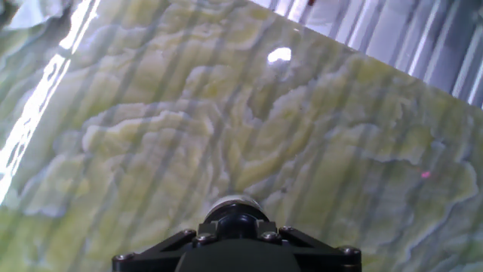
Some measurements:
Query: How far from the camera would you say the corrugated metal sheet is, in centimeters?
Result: Roughly 41.7cm.
